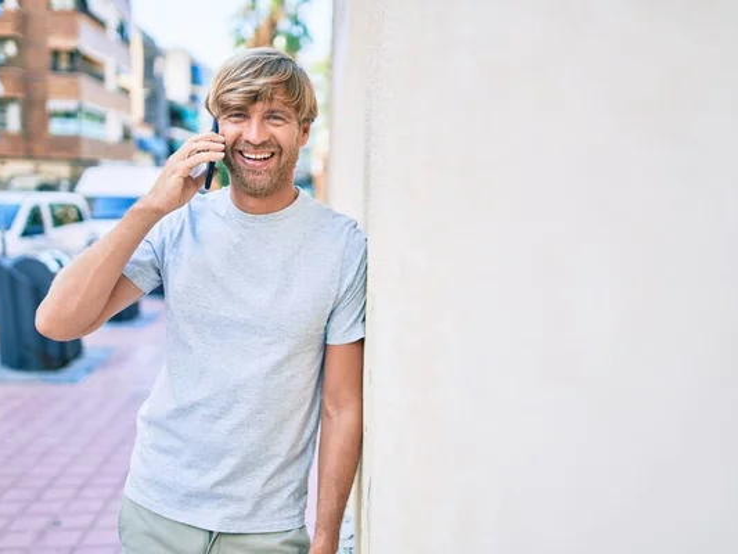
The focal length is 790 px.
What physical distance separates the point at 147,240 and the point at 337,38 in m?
4.09

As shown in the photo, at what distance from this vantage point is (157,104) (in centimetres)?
5569

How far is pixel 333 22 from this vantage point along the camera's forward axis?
21.5 feet

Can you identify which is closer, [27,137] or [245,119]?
[245,119]

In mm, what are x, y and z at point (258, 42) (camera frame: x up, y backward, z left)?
(3665, -12405, 1732)

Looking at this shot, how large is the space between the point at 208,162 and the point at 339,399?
68 centimetres

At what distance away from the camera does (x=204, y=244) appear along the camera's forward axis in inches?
78.1

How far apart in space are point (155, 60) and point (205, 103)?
5688cm

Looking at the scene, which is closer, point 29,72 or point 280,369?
point 280,369

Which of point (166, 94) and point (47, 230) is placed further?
point (166, 94)

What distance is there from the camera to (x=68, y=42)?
3535 centimetres

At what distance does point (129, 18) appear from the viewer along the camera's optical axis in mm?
43408

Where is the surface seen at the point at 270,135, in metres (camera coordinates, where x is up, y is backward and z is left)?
(0.35, -1.97, 0.24)

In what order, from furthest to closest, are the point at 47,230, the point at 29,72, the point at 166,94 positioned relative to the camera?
the point at 166,94 > the point at 29,72 > the point at 47,230

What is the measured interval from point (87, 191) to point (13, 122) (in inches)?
902

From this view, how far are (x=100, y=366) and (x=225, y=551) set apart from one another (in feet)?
22.3

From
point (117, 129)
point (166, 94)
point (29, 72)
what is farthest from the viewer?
point (166, 94)

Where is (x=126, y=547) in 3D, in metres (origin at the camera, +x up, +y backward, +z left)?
(-0.70, -2.07, 0.63)

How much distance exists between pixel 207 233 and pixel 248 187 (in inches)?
6.4

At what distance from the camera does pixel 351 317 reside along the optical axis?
191cm

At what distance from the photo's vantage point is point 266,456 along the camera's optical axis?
1947 mm

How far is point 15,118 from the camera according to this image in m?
35.8

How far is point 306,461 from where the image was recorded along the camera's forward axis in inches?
80.0
